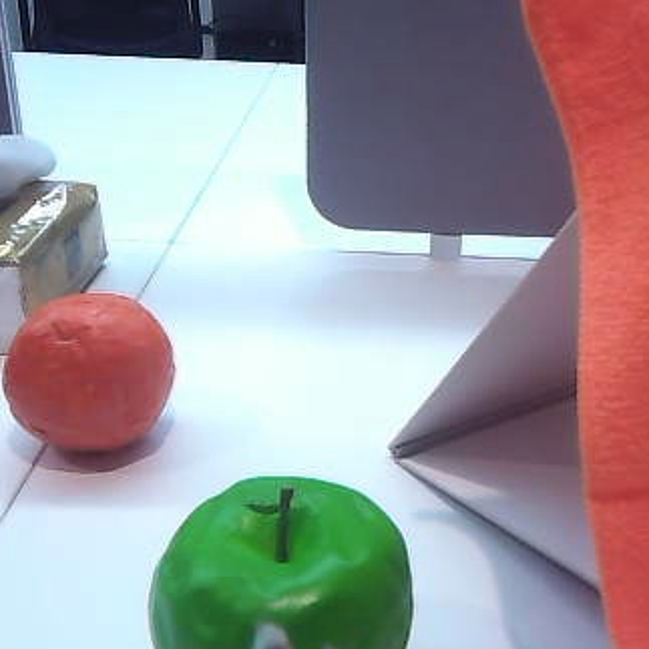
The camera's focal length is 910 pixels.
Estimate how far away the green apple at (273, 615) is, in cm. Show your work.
True span ≈ 7.7 cm
Endpoints: (149, 621), (412, 610)
Span in pixels = √((412 - 149)² + (621 - 610)²) = 263 px
Depth = focal length × true span / span in pixels = 910 × 7.7 / 263 = 26.6 cm
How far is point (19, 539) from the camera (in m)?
0.367
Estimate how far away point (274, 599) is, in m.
0.251
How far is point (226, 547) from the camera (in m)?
0.267
